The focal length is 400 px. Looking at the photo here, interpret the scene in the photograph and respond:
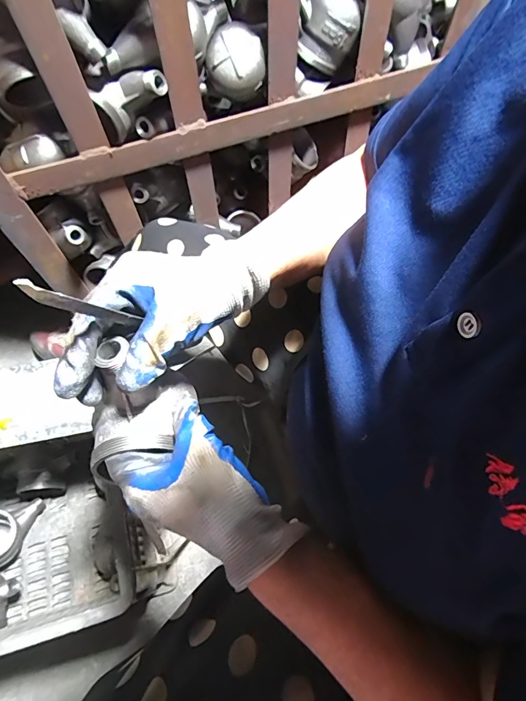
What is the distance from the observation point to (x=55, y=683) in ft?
2.10

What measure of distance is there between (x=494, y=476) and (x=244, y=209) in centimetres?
69.5

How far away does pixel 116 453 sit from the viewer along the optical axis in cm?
28.3

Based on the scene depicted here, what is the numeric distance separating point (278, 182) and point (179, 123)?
197 millimetres

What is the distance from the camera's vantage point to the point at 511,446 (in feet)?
0.52

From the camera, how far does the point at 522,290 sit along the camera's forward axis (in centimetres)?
15.7

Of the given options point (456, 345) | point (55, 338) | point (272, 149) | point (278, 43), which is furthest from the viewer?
point (55, 338)

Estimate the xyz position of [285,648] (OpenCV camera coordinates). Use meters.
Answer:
(0.018, 0.238, 0.325)

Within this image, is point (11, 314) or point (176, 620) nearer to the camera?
point (176, 620)

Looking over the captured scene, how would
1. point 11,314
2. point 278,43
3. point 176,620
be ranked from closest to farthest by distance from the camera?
point 176,620
point 278,43
point 11,314

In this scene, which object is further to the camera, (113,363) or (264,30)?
(264,30)

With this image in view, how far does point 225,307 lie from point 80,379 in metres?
0.11

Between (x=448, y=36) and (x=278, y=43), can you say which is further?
(x=448, y=36)

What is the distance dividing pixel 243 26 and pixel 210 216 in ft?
0.89

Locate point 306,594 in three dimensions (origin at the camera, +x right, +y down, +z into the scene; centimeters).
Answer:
(2.6, 14.7, 24.4)

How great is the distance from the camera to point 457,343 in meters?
0.18

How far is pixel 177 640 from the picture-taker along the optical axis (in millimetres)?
350

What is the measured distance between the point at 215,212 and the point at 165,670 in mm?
617

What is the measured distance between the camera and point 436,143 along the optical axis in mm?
220

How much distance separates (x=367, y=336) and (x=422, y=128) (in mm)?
125

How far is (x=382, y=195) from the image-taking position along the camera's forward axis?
0.843 ft

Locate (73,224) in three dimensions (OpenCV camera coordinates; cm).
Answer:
(-29.9, -20.0, 63.4)

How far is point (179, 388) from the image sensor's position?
1.062 feet
